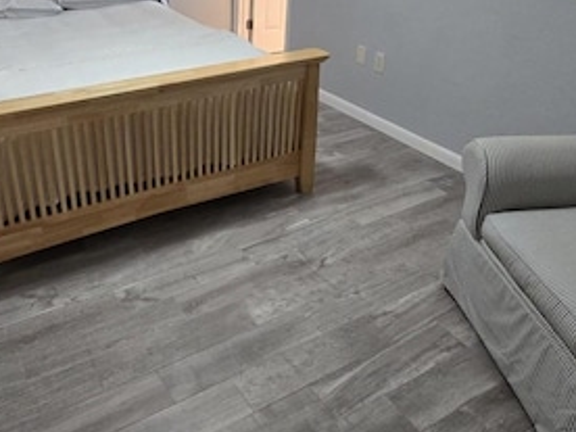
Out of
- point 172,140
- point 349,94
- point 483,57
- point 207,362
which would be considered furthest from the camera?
point 349,94

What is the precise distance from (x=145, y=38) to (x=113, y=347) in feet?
5.09

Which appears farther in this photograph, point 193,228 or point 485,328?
point 193,228

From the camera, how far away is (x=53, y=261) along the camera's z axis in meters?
2.16

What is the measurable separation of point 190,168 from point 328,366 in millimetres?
987

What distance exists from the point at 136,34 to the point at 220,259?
4.25 feet

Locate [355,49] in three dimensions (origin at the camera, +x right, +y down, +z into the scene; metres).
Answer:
(0.40, -1.06, 3.47)

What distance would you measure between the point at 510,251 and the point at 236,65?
1.19m

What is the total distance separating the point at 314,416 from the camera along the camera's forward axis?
1716 mm

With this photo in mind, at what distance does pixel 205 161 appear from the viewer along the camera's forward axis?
2.38m

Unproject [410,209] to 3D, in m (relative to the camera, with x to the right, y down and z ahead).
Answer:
(0.54, -0.05, 2.70)

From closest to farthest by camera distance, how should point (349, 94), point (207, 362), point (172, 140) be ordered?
1. point (207, 362)
2. point (172, 140)
3. point (349, 94)

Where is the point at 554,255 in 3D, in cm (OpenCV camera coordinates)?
(71, 9, 166)

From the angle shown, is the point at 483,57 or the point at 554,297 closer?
the point at 554,297

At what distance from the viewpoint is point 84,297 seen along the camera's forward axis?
2014 mm

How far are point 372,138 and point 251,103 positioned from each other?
1.20 metres

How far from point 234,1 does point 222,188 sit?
2.60m

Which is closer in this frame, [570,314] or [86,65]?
[570,314]

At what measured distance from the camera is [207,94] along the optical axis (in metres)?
2.19

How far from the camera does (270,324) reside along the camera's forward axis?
6.54 ft

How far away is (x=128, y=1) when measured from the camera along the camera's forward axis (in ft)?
10.9

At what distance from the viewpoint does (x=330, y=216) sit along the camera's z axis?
2604 mm

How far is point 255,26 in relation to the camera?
4.70 metres
